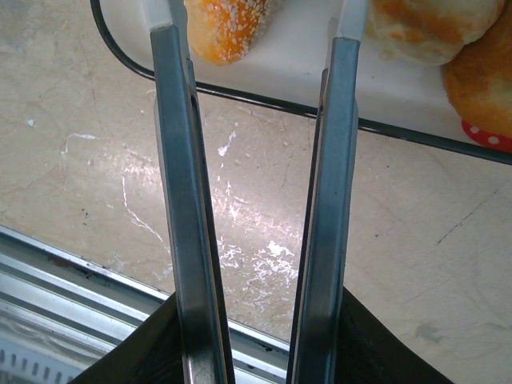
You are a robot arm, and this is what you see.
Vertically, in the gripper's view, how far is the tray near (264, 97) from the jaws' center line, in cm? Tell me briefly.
About 3.6 cm up.
